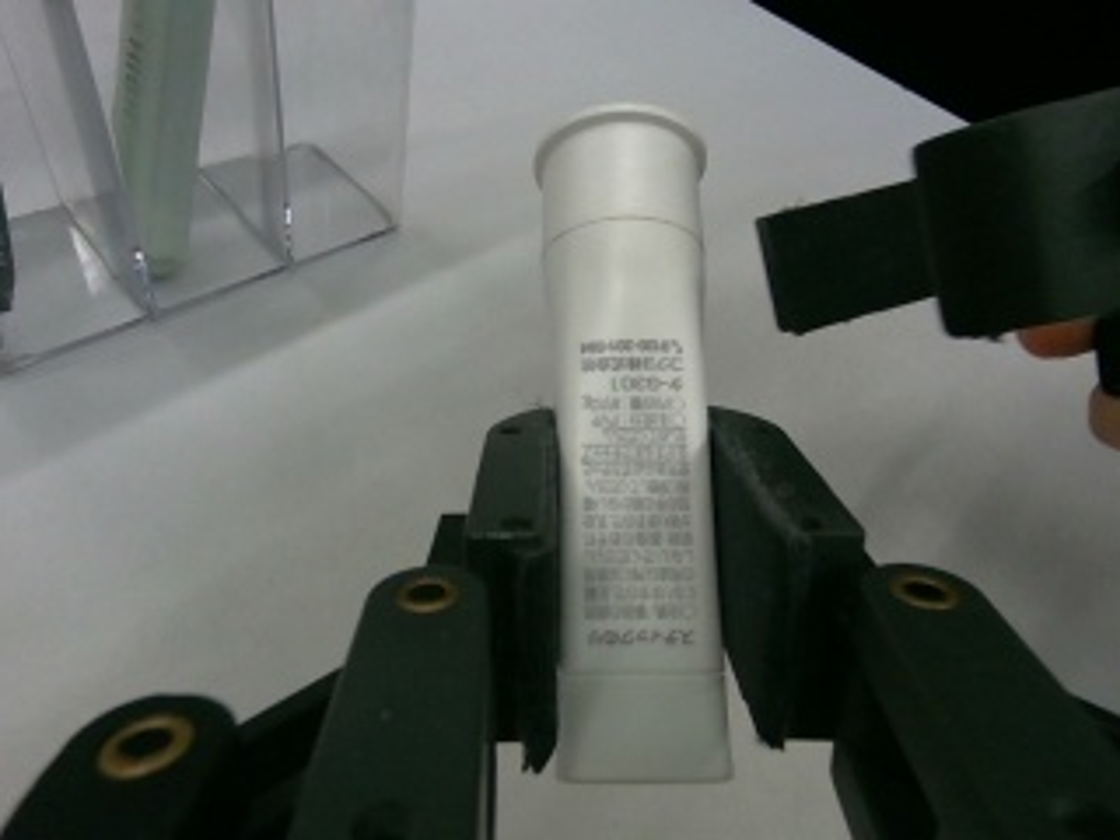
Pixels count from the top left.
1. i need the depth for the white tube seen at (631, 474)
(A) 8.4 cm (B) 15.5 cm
(A)
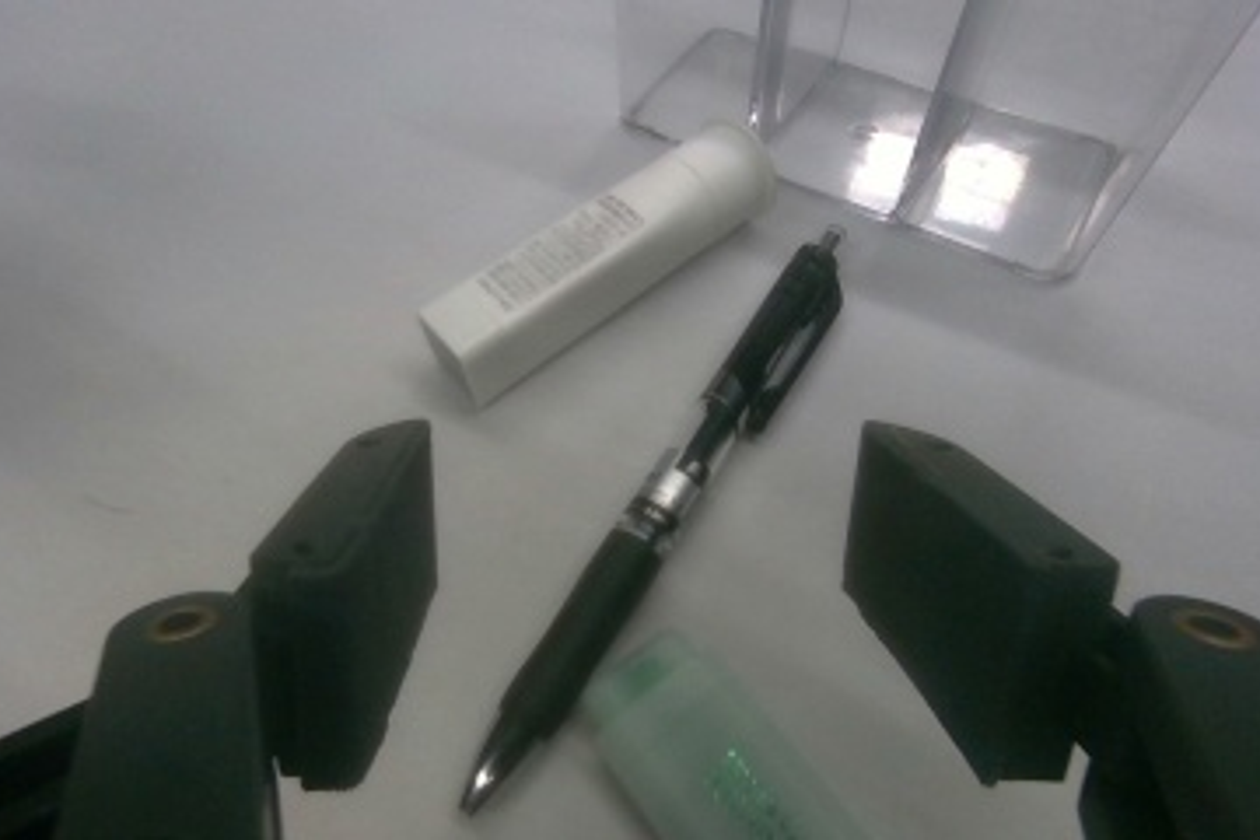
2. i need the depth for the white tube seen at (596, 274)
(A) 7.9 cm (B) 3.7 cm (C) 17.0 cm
(C)
